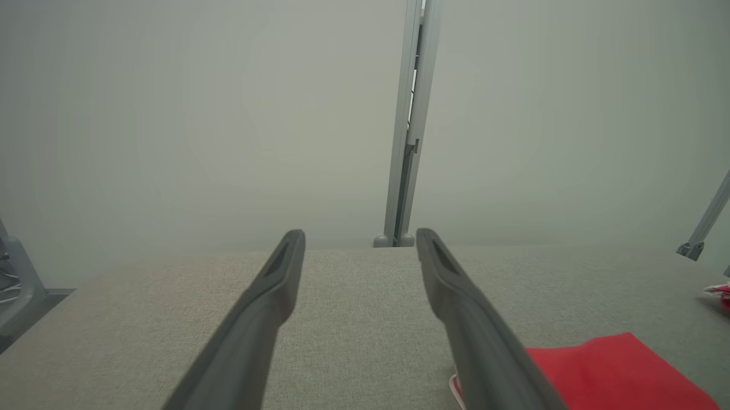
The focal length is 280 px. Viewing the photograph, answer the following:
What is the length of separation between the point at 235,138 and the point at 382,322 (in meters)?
0.547

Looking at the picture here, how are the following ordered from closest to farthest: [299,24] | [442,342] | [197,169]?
1. [442,342]
2. [299,24]
3. [197,169]

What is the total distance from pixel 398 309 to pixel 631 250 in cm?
52.7

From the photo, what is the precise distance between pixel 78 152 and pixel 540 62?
1093 millimetres

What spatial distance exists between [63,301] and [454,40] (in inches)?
32.02

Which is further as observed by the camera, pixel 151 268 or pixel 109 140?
pixel 109 140

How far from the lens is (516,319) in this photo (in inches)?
12.64

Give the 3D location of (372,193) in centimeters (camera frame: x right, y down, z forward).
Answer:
(2.1, -5.9, 73.1)

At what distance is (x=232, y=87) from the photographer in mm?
594

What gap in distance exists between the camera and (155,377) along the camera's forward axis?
239mm

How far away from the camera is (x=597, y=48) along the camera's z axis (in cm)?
62.4

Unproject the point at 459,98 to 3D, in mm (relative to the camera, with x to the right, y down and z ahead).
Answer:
(226, -280, 657)

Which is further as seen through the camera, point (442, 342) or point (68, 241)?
point (68, 241)

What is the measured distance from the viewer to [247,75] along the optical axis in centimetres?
58.7

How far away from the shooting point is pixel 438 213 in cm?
78.9

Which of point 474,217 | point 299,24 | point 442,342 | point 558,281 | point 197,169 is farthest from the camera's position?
point 474,217

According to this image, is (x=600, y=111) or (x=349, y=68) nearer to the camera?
(x=349, y=68)

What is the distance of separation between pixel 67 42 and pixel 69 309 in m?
0.568

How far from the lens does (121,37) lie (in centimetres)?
53.4

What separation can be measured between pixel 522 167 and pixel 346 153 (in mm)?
473

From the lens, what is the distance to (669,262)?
1.609 feet

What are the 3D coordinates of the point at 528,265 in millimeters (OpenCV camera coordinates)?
(262, 79, 442)

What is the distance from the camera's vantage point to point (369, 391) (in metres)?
0.238
